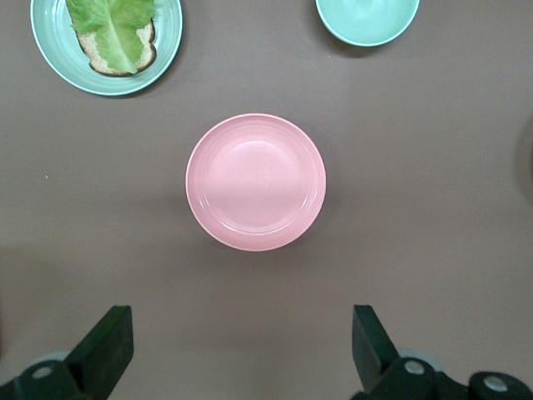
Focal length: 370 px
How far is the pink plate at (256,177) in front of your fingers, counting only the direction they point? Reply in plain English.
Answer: About 391 mm, forward only.
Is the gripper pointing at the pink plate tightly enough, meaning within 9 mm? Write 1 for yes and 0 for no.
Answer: 0
